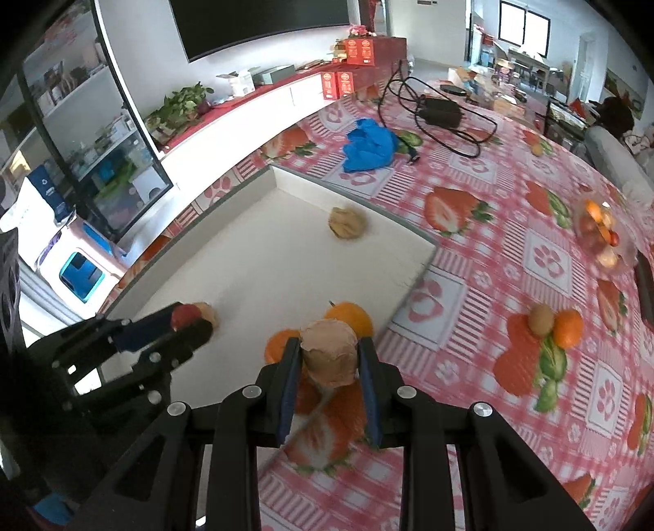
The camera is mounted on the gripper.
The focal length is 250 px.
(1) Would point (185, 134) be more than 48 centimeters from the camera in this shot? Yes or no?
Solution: yes
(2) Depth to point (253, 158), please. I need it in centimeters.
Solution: 29.2 centimeters
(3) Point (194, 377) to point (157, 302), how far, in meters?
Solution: 0.100 meters
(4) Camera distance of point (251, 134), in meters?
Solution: 1.515 meters
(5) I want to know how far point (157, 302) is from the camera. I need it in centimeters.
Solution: 22.0 centimeters
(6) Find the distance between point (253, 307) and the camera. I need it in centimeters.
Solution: 20.7 centimeters
